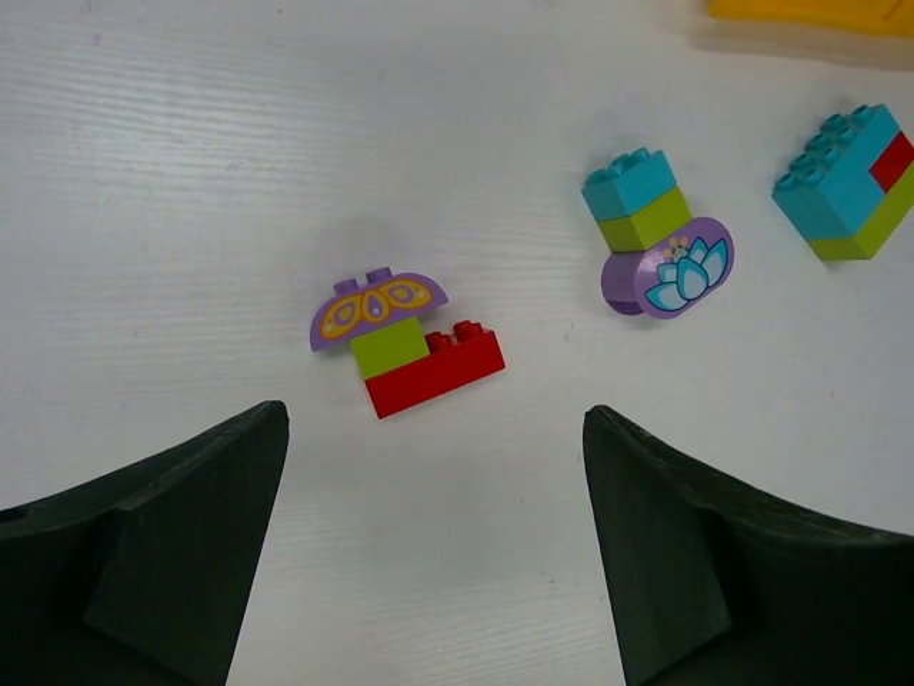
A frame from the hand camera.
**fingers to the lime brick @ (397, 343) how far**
0.098 metres.

